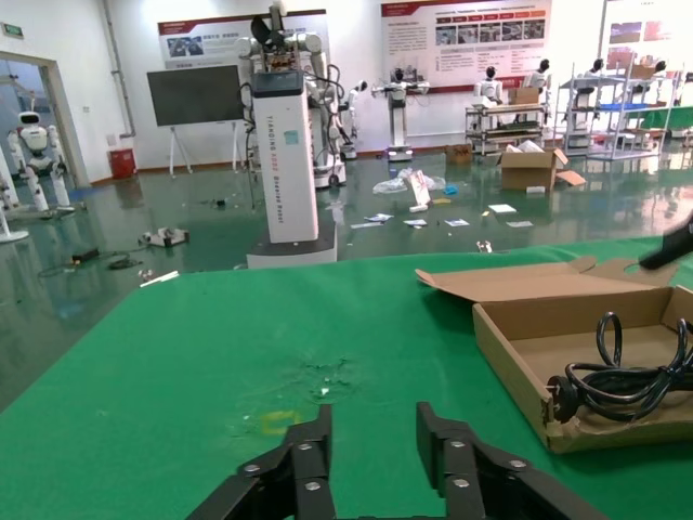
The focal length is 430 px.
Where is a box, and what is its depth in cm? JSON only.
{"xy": [525, 94], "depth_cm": 547.8}
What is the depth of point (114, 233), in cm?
401.6
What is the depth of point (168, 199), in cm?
513.7
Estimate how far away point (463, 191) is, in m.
4.368
